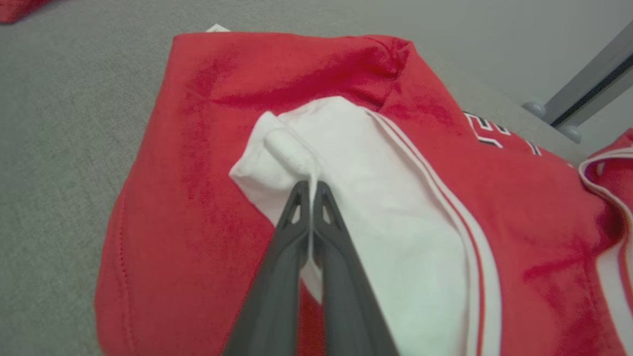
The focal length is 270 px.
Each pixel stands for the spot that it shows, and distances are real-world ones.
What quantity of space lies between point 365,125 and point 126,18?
23.5 centimetres

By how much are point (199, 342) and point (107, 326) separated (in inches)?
1.50

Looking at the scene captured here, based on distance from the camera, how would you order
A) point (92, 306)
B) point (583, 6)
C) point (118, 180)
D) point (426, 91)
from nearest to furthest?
1. point (92, 306)
2. point (118, 180)
3. point (426, 91)
4. point (583, 6)

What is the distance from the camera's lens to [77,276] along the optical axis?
118mm

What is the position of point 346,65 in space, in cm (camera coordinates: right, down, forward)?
(2.0, -7.4, 17.4)

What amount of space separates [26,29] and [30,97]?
3.75 inches

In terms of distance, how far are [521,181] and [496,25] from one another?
0.448 meters

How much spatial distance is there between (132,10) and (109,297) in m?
0.250

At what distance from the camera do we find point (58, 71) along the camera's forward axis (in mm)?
180

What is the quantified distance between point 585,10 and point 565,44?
0.050 meters

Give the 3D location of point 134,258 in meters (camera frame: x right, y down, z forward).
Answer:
(-0.076, 0.034, 0.108)

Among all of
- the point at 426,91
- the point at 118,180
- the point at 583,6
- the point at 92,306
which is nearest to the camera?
the point at 92,306

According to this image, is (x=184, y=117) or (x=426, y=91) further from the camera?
(x=426, y=91)

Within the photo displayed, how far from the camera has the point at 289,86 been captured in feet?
0.529

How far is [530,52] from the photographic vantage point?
0.433 meters

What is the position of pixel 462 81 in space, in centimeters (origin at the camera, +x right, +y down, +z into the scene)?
(14.1, -9.3, 25.5)

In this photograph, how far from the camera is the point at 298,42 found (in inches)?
6.57

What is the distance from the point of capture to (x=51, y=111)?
0.162 meters

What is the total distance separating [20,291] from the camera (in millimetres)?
113

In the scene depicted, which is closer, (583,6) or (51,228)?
(51,228)

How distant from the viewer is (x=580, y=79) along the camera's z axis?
0.405m

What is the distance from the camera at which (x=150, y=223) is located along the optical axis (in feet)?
0.373

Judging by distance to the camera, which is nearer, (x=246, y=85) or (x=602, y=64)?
(x=246, y=85)
